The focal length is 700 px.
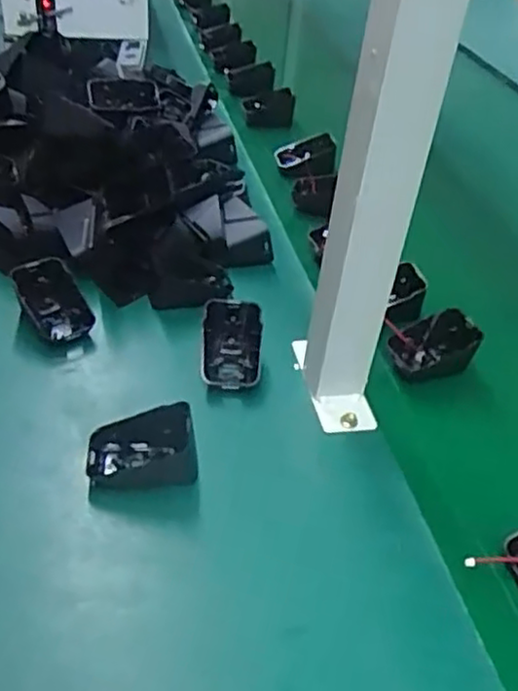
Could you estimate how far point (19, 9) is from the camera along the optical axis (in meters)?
0.90

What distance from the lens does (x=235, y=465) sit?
485 millimetres

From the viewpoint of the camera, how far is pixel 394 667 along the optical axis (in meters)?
0.39

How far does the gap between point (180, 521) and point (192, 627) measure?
69mm

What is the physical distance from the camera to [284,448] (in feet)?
1.65

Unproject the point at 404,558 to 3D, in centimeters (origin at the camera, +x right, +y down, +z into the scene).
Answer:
(9.0, 13.2, 43.9)

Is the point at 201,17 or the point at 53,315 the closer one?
the point at 53,315

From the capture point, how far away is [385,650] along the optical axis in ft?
1.29

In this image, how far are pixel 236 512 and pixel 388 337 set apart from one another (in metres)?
0.21

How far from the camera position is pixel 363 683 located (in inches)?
15.00

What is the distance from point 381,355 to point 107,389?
0.23 metres

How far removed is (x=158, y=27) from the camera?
1079 millimetres

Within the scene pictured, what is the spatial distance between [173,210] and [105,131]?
99 millimetres

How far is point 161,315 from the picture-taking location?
1.936 ft

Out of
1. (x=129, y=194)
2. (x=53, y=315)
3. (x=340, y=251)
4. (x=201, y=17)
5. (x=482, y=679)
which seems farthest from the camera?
(x=201, y=17)

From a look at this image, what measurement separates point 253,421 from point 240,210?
0.22 meters

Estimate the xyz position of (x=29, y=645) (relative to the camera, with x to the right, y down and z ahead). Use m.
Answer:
(-0.125, 0.163, 0.384)

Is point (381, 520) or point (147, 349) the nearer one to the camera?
point (381, 520)

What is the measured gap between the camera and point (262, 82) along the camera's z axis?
92.4 cm

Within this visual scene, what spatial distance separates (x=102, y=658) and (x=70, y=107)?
480mm

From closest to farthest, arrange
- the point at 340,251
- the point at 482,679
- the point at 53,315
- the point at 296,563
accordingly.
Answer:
the point at 482,679 < the point at 296,563 < the point at 340,251 < the point at 53,315

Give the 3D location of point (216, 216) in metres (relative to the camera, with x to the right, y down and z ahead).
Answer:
(-0.039, -0.118, 0.641)

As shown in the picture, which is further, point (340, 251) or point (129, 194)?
point (129, 194)
